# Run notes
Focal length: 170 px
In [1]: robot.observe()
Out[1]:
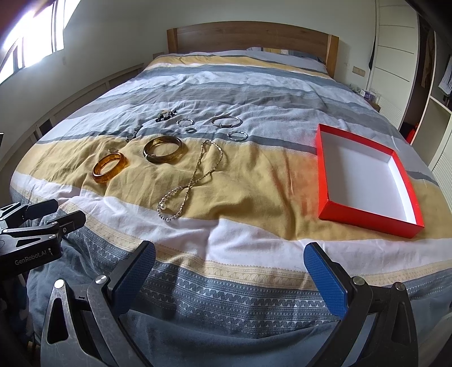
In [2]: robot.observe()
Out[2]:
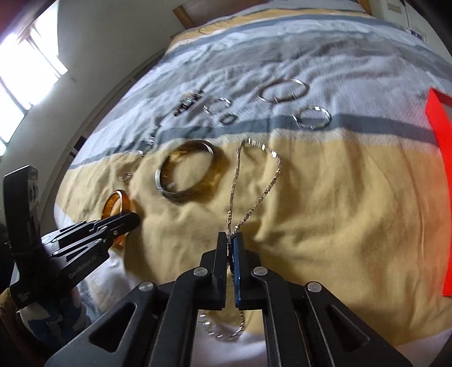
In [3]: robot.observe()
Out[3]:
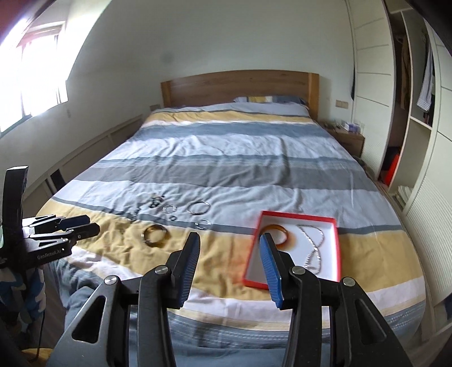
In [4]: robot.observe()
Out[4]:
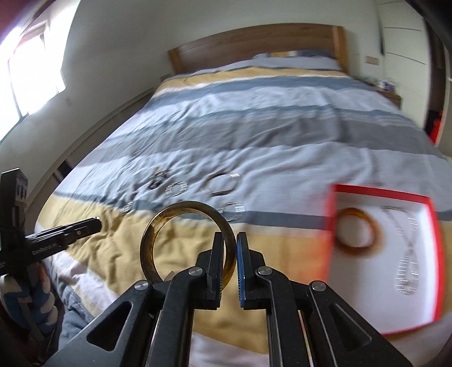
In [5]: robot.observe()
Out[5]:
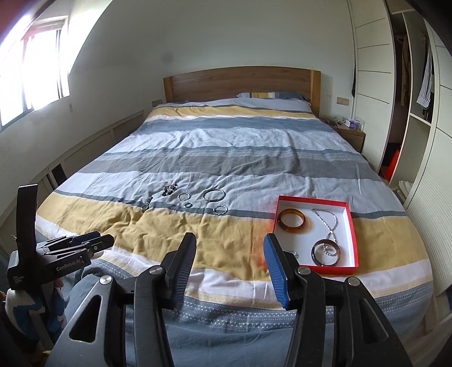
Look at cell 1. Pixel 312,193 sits 0.237 meters from the camera.
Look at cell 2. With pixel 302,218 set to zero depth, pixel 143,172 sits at 0.107 meters.
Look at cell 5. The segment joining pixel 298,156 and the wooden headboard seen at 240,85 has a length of 1.437 meters.
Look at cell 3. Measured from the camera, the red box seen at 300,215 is 0.433 meters away.
